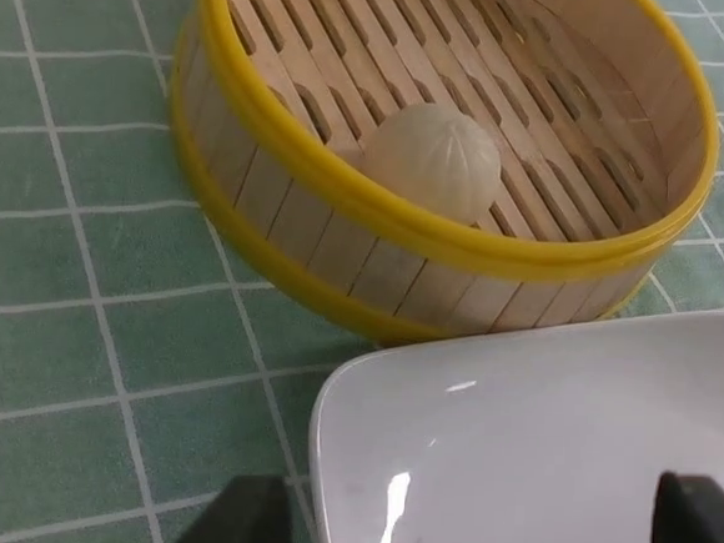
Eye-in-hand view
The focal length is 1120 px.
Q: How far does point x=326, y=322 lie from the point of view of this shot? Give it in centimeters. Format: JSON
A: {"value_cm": 41.5}
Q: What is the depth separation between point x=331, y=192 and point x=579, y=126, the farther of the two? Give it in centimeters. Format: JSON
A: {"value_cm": 12.0}
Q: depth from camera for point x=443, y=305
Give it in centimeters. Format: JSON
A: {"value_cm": 39.5}
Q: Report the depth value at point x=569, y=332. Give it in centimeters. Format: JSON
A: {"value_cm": 42.1}
